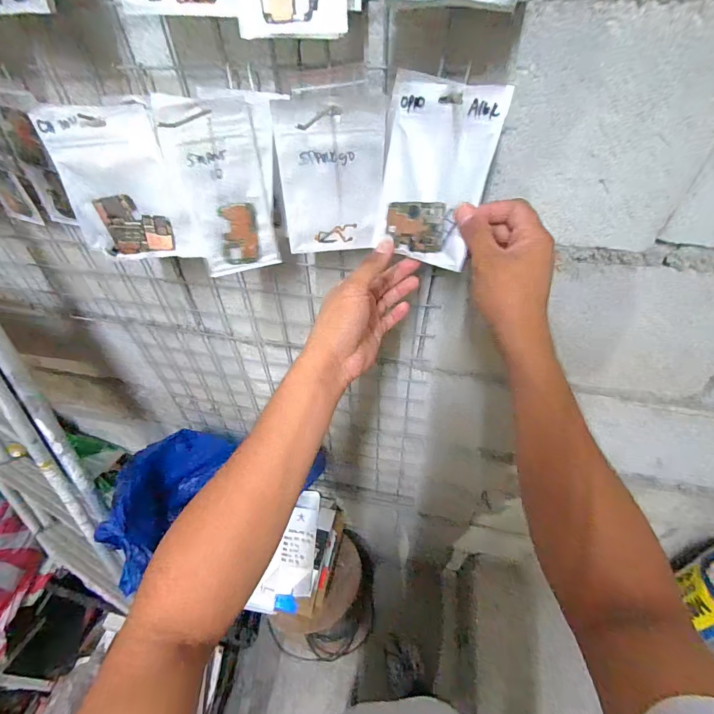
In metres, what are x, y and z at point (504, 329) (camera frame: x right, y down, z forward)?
(0.128, -0.024, 0.330)

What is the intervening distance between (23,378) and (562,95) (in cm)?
79.3

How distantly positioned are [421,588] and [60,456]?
1.133 m

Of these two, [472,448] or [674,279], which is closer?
[674,279]

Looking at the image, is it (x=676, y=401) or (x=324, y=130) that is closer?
(x=324, y=130)

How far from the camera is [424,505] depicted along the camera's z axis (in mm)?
1084

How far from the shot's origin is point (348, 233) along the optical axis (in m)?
0.434

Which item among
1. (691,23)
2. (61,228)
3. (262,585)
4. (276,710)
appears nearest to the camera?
(691,23)

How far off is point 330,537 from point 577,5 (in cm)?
109.9

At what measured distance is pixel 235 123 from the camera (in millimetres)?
352

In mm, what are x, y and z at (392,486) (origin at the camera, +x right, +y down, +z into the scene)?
(89, 330, 960)

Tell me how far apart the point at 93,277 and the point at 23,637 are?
117.3 cm

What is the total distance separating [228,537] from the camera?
11.65 inches

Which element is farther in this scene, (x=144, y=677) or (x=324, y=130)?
(x=324, y=130)

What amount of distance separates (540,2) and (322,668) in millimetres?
1713

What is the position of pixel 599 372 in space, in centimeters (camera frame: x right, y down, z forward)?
(35.9, 2.3, 56.7)

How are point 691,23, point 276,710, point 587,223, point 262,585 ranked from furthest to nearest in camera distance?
1. point 276,710
2. point 262,585
3. point 587,223
4. point 691,23

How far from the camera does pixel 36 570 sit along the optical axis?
1.006m

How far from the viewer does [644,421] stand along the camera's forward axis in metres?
0.618

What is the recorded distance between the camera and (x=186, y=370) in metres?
0.777

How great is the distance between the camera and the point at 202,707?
1211 millimetres

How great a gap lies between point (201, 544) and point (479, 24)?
0.491 m

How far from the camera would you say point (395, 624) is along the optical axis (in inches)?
48.24
